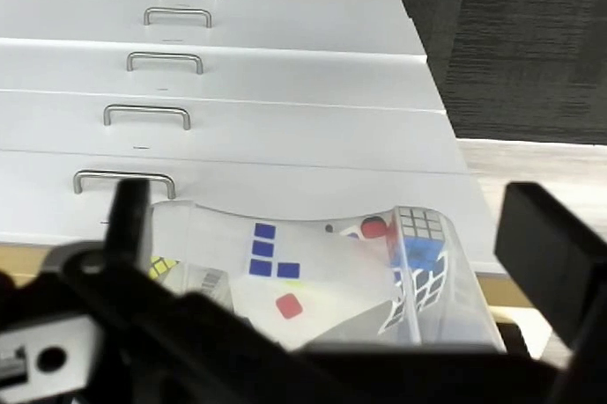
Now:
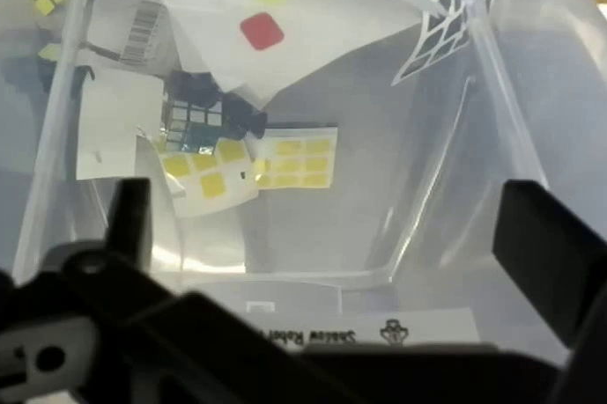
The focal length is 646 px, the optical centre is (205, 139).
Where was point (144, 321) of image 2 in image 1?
on the gripper
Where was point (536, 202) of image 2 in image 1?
on the gripper
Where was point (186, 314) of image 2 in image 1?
on the gripper
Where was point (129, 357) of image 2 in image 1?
on the gripper
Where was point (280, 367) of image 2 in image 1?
on the gripper
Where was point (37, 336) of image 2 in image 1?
on the gripper
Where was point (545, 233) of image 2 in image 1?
on the gripper
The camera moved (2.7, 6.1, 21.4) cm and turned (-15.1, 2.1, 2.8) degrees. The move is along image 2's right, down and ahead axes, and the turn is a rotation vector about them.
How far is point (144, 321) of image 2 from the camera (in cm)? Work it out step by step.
In image 1: it moves with the camera, so can't triangulate
Estimated depth ≈ 9.3 cm
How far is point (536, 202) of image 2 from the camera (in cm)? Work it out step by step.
In image 1: it moves with the camera, so can't triangulate
Estimated depth ≈ 14.5 cm
